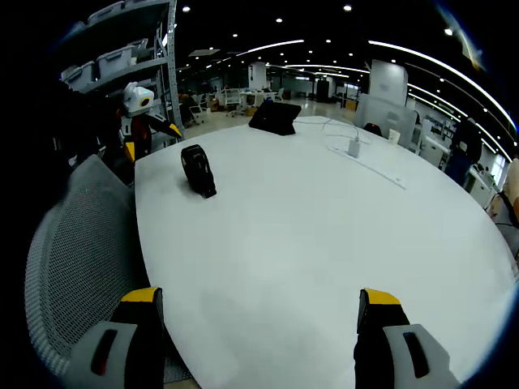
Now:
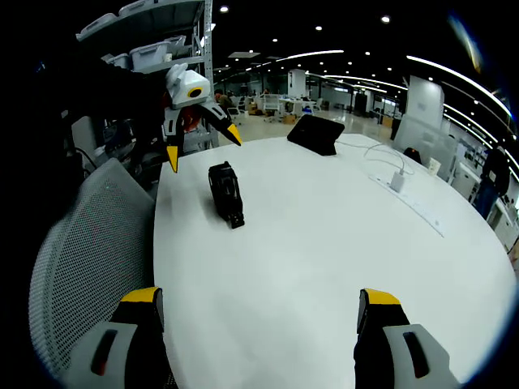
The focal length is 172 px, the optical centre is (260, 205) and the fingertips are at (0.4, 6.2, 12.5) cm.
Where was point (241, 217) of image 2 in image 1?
[213, 187]
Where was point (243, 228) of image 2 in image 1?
[216, 198]
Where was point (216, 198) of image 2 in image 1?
[189, 175]
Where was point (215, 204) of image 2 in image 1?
[188, 181]
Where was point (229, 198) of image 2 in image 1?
[201, 172]
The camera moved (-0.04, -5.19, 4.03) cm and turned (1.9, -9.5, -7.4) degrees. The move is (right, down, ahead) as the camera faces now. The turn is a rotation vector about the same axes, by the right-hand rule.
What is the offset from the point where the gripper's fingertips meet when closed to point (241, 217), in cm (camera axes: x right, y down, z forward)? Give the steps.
Same point in image 1: (213, 187)
Lens distortion: small
With the camera's turn undone = (213, 187) rotated by (-1.9, 9.5, 7.4) degrees = (245, 189)
Shift in y = 189 - 217 = -28 px
Pixels from centre = 189 - 205 = -16 px
Depth = (focal length * move down - pixels from centre * move ahead) / shift = (172 * (-5.19) - (-16) * 4.03) / (-28) = (-892.68 - (-64.48)) / (-28) = -828.2 / (-28) = 29.6 cm
Right of the camera = (x - centre x) * depth / focal length = (241 - 260) * 29.6 / 172 = -3.3 cm
Down from the camera = (y - centre y) * depth / focal length = (217 - 205) * 29.6 / 172 = 2.1 cm
Offset = (right, down, depth) - fingertips = (-3.3, 2.1, 29.6) - (0.4, 6.2, 12.5) = (-3.7, -4.1, 17.1) cm
Between the fingers? no
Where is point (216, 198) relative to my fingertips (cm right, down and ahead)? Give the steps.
Same point in image 1: (189, 175)
Lens distortion: too large to triangulate
Depth: about 30.2 cm
Right of the camera: about -7.9 cm
Down from the camera: about -1.4 cm
Offset = (right, down, depth) - fingertips = (-7.9, -1.4, 30.2) - (0.4, 6.2, 12.5) = (-8.3, -7.6, 17.7) cm
Between the fingers? no
